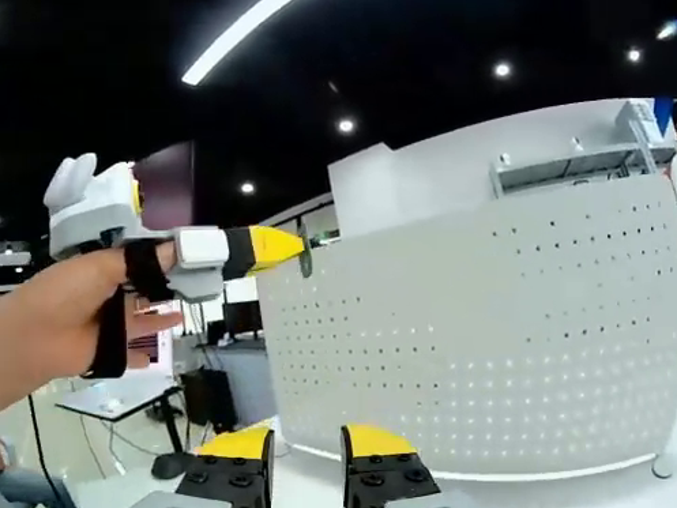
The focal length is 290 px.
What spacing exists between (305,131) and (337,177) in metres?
0.678

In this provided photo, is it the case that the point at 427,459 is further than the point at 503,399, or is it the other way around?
the point at 427,459

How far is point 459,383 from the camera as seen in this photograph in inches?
12.64

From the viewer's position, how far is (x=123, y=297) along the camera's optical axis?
0.490ft

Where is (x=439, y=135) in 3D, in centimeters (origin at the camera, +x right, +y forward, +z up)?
(107.3, 273.4, 126.6)

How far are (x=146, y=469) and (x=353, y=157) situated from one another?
3.166 metres

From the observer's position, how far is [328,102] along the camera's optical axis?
2.733m

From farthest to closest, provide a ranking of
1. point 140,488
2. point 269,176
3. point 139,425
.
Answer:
point 269,176 > point 139,425 > point 140,488

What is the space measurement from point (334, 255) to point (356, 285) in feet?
0.192

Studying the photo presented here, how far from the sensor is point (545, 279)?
0.273 metres

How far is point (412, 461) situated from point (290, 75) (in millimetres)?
2814

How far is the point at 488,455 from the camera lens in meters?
0.280

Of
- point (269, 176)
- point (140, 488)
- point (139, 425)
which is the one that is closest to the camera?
point (140, 488)

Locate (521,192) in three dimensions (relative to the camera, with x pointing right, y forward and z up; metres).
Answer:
(1.709, 2.269, 0.625)

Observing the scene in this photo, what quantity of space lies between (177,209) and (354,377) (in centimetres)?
56.5

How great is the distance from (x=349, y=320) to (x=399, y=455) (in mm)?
347

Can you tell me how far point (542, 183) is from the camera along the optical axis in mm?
2109

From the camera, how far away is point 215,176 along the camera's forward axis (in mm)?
3565

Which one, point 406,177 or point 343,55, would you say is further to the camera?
point 406,177

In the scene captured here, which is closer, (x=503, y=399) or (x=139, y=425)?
(x=503, y=399)

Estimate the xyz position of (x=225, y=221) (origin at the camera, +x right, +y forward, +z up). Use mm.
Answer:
(-1920, 4675, 601)

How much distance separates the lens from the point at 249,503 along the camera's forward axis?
4.8cm

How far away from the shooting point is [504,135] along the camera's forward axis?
2341 mm
